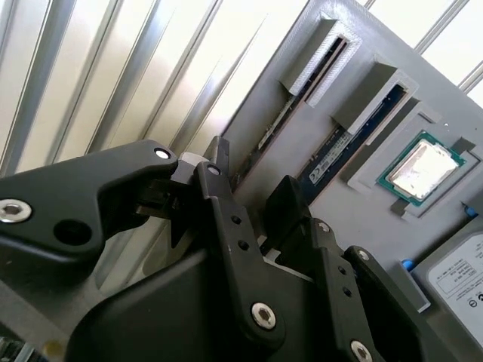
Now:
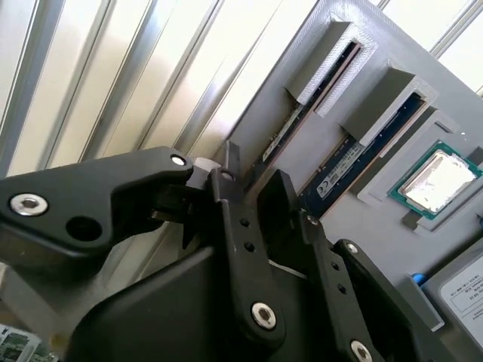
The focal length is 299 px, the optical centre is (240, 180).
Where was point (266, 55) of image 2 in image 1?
[261, 51]
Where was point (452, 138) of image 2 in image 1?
[435, 128]
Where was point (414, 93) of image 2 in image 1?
[397, 85]
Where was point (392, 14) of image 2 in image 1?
[378, 13]
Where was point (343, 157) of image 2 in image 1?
[333, 146]
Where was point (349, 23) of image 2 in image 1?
[335, 21]
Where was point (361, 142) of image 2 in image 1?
[349, 130]
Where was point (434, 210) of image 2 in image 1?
[420, 197]
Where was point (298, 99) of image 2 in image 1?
[290, 90]
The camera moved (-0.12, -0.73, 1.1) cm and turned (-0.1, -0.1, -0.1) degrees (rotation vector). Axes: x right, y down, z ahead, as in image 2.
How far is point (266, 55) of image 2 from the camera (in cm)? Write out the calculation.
Same point in image 1: (261, 51)
Lens distortion: small
With the camera's turn undone = (261, 51) rotated by (0.1, 0.1, 0.1) degrees = (262, 50)
Shift in y = 50 - 55 = -5 px, too small to triangulate
Depth ~ 14.1 cm
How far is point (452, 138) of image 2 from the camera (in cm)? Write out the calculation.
Same point in image 1: (435, 128)
Lens distortion: small
With the camera's turn undone = (435, 128) rotated by (0.1, 0.1, 0.1) degrees = (436, 128)
Shift in x = 436 - 452 = -16 px
Pixels from centre = 436 - 240 = 196 px
Depth = (focal length * move right - pixels from centre * move ahead) / shift = (299 * (-0.12) - 196 * 1.1) / (-16) = (-35.88 - 215.6) / (-16) = -251.48 / (-16) = 15.7 cm
